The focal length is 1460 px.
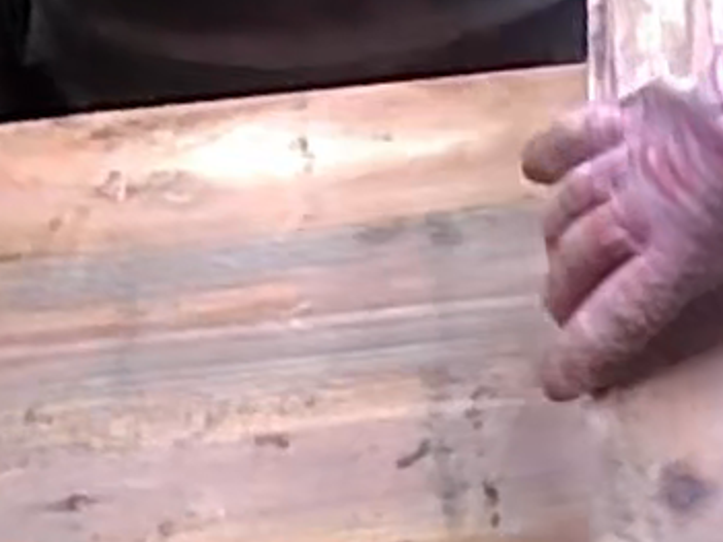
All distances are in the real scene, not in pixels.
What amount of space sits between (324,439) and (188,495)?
6.2 cm

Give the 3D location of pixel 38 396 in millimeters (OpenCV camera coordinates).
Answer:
(-143, 56, 669)

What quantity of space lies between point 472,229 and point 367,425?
112 mm

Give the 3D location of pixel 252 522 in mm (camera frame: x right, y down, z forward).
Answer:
(-46, 107, 625)

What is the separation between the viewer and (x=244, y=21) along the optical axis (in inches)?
39.26

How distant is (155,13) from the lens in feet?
3.278

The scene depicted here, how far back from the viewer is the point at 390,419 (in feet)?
2.110

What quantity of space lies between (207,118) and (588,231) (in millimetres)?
260

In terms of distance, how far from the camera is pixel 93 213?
72.1 centimetres

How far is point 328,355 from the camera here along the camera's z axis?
0.664 meters

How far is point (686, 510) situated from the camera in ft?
1.690

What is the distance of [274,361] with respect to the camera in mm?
665

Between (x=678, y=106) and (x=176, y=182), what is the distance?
280mm

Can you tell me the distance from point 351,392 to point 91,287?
5.39 inches

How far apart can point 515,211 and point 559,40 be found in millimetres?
440

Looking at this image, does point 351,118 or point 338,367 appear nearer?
point 338,367

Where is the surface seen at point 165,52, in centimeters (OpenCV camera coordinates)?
(-13.3, -15.0, 103.4)

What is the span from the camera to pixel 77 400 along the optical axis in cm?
66.5

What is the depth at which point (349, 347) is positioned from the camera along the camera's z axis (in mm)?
666
